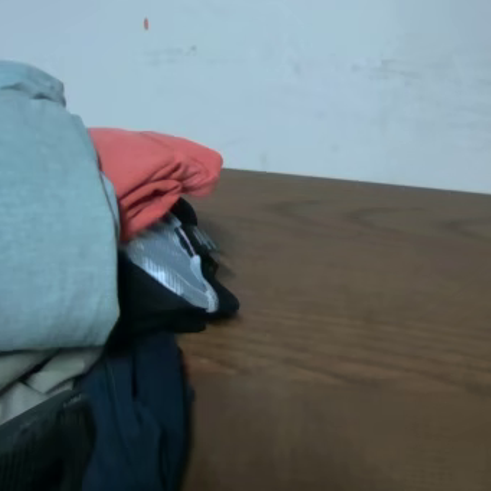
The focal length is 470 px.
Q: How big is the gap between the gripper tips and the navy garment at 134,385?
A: 197 millimeters
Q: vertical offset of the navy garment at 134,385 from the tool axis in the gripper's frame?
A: down 111 millimeters
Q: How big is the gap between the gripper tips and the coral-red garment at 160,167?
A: 263 millimeters
